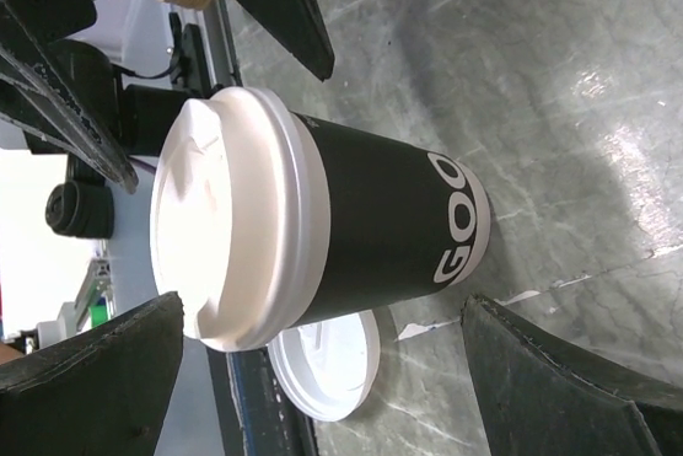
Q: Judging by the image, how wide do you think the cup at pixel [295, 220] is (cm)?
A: 7.4
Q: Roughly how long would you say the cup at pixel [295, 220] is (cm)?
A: 11.9
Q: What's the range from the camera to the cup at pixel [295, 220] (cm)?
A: 13.3
